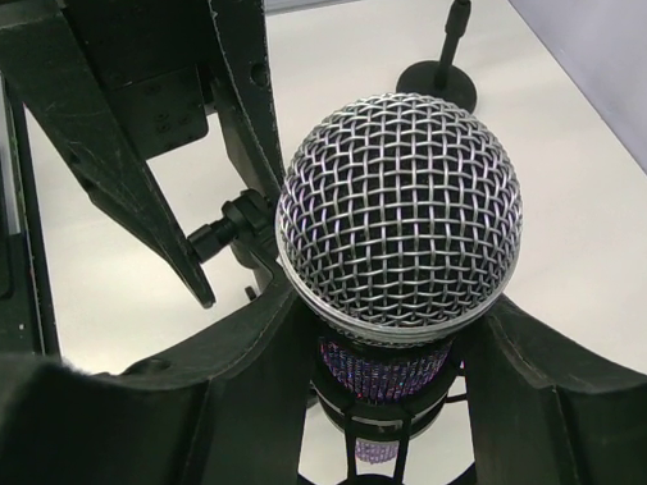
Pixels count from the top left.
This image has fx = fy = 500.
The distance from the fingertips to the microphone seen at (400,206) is 6.0 centimeters.
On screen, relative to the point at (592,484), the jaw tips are higher.
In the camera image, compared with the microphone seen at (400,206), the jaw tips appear lower.
